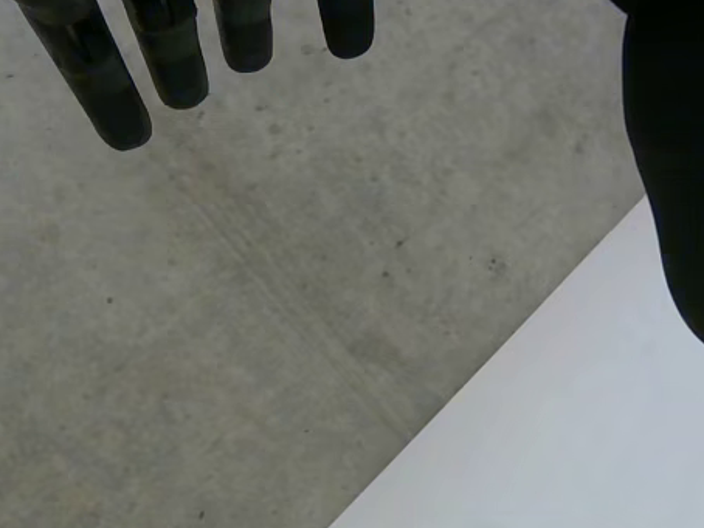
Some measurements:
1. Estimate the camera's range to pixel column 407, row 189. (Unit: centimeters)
70.3 cm from the camera.
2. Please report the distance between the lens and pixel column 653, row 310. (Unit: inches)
I'd say 19.3 in.
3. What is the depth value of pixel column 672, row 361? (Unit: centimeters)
Somewhere near 40.7 cm.
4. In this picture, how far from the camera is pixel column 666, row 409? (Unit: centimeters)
Pixel column 666, row 409 sits about 36.7 cm away.
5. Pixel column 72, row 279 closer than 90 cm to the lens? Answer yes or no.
Yes
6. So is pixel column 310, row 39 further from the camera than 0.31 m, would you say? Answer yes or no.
Yes
